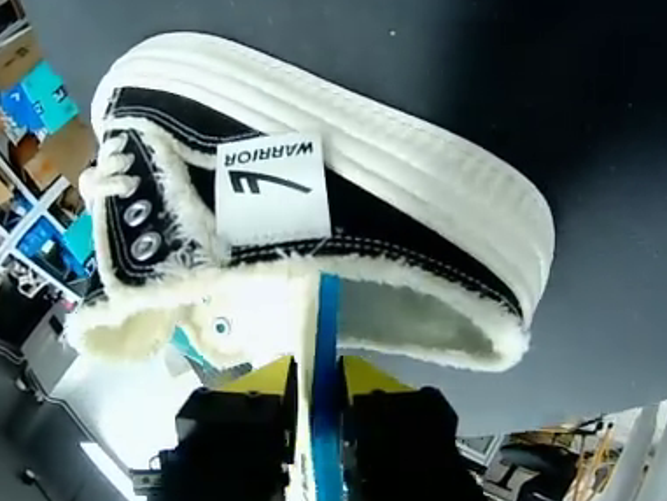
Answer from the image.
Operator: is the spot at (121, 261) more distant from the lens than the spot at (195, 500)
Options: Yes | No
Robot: Yes
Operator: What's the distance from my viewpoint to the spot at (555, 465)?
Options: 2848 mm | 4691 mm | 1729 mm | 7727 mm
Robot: 1729 mm
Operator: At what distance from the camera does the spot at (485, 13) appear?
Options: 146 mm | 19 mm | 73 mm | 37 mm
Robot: 73 mm
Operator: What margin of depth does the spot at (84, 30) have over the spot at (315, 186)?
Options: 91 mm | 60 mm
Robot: 91 mm
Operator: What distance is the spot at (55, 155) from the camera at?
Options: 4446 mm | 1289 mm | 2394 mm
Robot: 1289 mm
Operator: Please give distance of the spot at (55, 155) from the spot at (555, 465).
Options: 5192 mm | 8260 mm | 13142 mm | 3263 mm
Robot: 3263 mm
